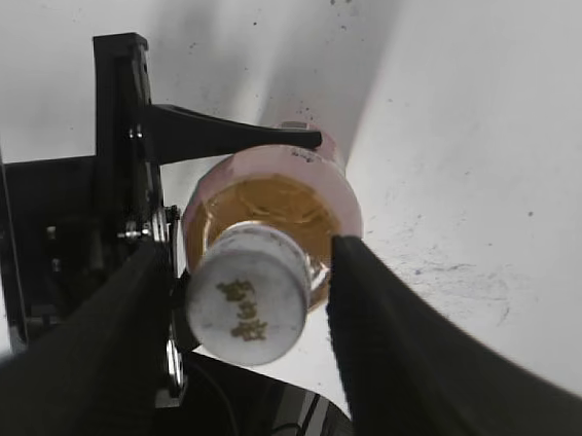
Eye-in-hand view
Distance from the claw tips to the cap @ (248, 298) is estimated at 7 mm.
